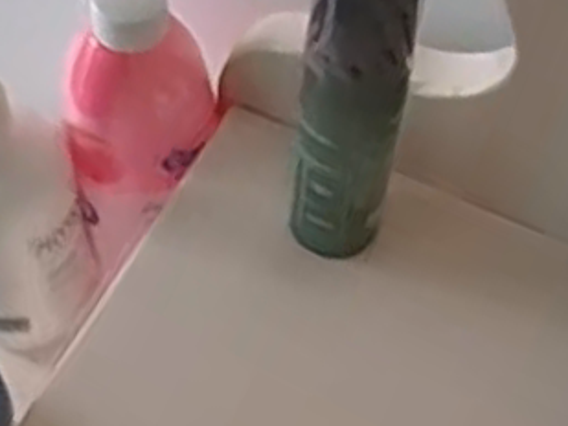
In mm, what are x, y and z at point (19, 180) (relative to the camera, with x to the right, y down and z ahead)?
(-106, -13, 485)

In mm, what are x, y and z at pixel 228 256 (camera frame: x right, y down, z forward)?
(-22, 17, 474)

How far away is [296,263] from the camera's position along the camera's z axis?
0.475 m

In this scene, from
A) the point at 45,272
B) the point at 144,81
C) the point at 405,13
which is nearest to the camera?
the point at 405,13

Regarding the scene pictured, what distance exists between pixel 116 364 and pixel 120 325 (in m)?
0.015

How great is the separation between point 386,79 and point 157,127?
141mm

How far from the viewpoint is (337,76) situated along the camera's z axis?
38.0cm

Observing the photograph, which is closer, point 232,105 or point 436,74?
point 436,74

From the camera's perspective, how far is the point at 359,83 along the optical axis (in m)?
0.379

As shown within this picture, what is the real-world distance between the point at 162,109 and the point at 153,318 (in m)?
0.086

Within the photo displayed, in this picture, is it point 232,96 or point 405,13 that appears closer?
point 405,13

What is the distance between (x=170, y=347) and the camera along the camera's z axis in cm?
46.6

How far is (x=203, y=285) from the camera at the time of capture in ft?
1.549

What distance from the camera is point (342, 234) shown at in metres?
0.455

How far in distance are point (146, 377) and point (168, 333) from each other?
19mm

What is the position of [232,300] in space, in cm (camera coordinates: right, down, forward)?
(-2.0, 3.4, 47.2)

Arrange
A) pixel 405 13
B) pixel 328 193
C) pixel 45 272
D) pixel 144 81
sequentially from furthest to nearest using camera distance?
1. pixel 45 272
2. pixel 144 81
3. pixel 328 193
4. pixel 405 13

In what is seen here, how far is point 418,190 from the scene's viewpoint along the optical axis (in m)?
0.481

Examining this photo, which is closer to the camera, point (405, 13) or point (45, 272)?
point (405, 13)

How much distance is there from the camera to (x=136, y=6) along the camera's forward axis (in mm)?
457

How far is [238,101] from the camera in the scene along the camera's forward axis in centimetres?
51.2

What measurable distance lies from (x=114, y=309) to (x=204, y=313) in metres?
0.035
